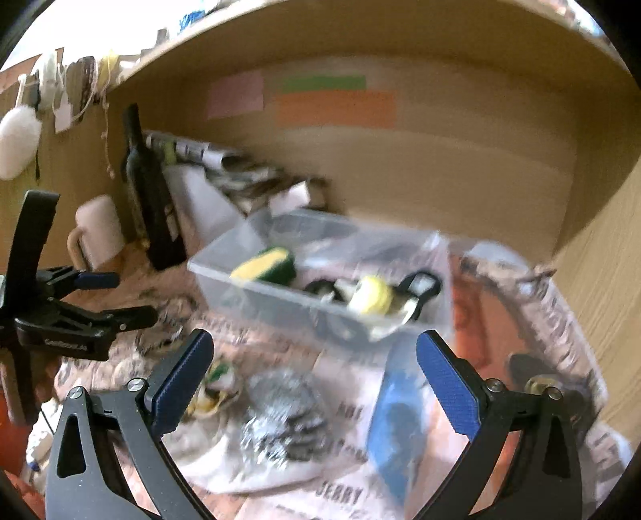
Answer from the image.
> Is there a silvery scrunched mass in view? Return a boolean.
true
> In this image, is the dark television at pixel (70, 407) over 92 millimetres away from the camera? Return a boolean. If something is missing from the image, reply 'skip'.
skip
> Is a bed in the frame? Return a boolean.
false
